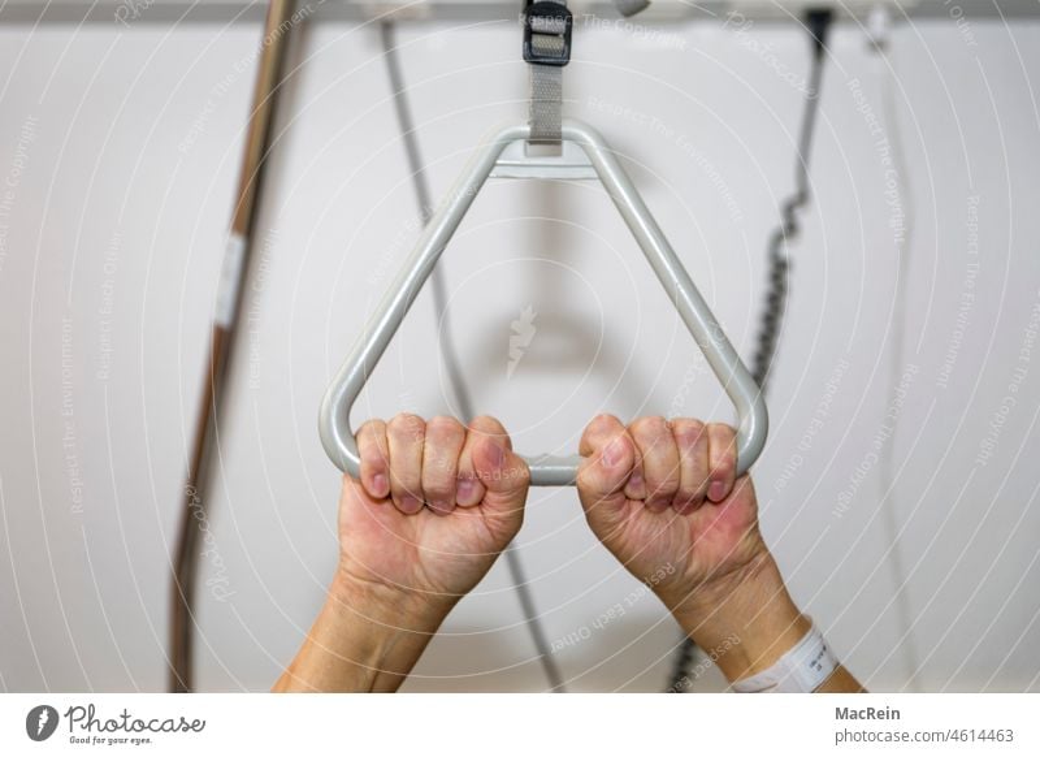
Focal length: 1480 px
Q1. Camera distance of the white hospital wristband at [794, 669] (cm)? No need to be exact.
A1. 93

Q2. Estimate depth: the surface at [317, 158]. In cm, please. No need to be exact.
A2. 97

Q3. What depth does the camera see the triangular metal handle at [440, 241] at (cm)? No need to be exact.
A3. 86

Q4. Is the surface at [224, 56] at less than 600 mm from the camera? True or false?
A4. false

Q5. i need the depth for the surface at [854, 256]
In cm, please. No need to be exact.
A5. 101

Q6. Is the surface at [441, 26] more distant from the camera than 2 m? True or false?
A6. false

